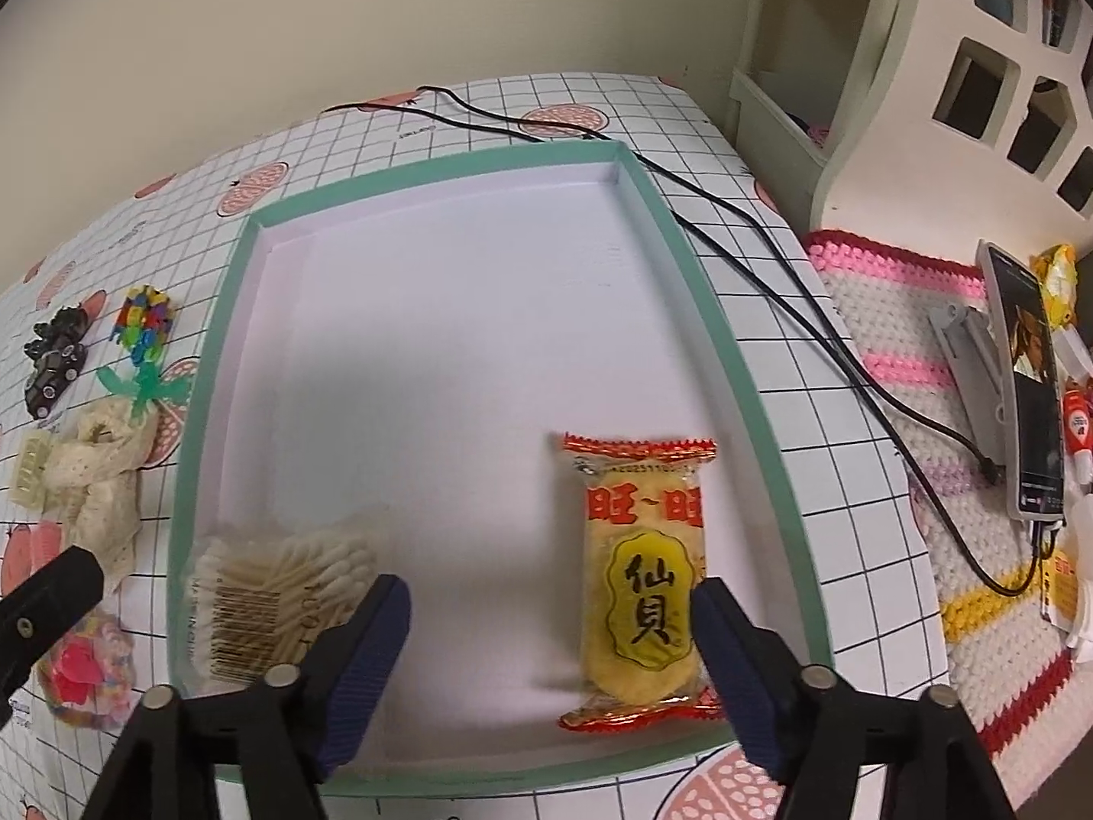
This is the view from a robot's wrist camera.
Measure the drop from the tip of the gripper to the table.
The tips are 3.7 centimeters up.
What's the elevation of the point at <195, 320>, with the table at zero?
It's 0.0 centimeters up.
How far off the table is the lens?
It's 17.0 centimeters up.
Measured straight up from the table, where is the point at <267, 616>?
Its height is 3.3 centimeters.
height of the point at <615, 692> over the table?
Its height is 2.4 centimeters.
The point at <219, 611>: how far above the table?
It's 3.5 centimeters up.
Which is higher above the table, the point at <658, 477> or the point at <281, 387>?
It's the point at <658, 477>.
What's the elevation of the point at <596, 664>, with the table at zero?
It's 2.6 centimeters up.
